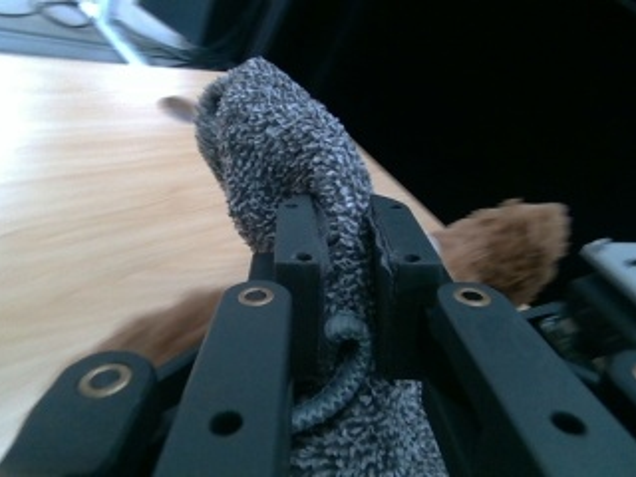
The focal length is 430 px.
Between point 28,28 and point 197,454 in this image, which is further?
point 28,28

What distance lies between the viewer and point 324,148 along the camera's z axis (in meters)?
0.12

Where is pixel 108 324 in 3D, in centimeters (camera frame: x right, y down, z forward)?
(-12.4, 5.1, 25.2)

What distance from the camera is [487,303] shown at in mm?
75

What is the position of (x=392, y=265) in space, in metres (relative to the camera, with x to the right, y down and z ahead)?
(0.015, 0.005, 0.085)

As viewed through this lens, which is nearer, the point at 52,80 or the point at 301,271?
the point at 301,271

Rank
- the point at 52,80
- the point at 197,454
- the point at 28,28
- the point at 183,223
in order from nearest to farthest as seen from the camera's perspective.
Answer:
the point at 197,454, the point at 183,223, the point at 52,80, the point at 28,28

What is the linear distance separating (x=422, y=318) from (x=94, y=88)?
437mm

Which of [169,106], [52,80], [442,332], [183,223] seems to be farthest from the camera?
[169,106]

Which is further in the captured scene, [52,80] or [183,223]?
[52,80]

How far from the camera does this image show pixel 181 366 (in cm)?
7.3

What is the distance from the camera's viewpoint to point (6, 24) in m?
1.53

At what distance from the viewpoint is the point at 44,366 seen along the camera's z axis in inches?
8.62

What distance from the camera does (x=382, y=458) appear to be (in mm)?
93

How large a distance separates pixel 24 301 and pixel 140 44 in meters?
2.01

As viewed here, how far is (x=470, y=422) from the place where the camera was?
70mm

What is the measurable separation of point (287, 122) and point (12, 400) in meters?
0.19

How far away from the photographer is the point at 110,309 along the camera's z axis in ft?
0.85

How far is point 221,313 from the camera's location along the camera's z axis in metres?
0.07

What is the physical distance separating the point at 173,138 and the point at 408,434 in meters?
0.39

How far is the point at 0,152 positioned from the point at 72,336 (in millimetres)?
161

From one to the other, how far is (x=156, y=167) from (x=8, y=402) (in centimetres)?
22.4

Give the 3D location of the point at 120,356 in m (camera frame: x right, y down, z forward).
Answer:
(-0.030, 0.018, 0.066)
